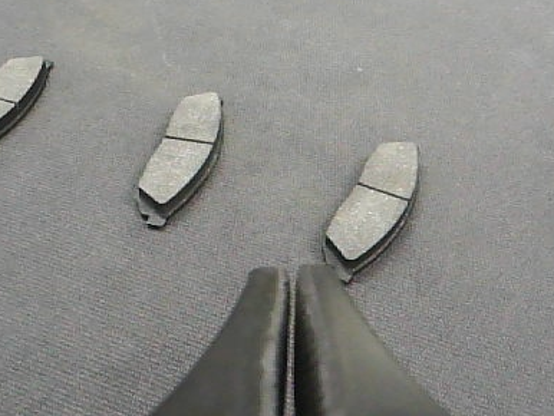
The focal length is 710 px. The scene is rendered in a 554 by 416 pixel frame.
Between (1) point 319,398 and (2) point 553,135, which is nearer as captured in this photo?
(1) point 319,398

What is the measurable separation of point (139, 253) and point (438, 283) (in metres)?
0.163

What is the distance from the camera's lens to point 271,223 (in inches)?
16.23

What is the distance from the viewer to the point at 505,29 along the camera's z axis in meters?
0.542

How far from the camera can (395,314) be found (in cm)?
37.3

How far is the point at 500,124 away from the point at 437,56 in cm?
8.0

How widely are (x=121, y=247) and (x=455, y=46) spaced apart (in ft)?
0.954

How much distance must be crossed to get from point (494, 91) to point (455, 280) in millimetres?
169

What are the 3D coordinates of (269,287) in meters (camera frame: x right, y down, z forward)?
(-0.001, 0.012, 0.114)

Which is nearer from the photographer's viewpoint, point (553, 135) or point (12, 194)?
point (12, 194)

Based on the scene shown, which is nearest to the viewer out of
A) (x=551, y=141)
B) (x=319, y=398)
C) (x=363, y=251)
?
(x=319, y=398)

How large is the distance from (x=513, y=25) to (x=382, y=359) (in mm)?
511

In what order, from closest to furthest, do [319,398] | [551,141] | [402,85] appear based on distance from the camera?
1. [319,398]
2. [551,141]
3. [402,85]

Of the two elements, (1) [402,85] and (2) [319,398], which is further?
(1) [402,85]

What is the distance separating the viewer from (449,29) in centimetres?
54.1

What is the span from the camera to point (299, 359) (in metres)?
0.118

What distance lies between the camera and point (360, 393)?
8.2 cm

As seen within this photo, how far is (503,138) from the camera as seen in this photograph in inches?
18.08

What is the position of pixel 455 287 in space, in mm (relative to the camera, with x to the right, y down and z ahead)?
(96, 42, 384)

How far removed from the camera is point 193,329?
368 mm

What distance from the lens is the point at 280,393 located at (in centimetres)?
10.3

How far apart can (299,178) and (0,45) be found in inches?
9.97

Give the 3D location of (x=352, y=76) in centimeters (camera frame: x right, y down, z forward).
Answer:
(5.4, -9.4, 50.0)
